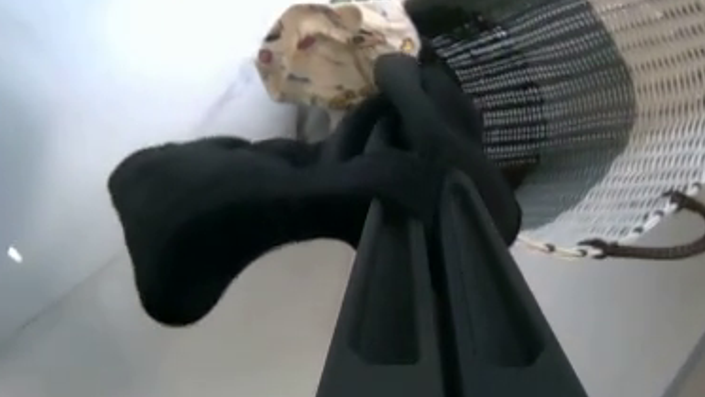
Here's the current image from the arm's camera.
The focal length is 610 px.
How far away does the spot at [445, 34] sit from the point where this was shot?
954 millimeters
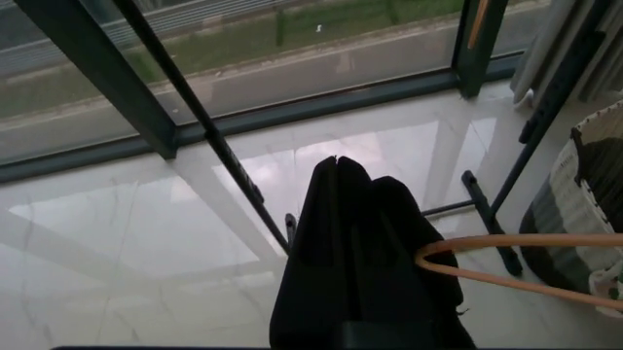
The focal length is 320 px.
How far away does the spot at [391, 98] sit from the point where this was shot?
1510 millimeters
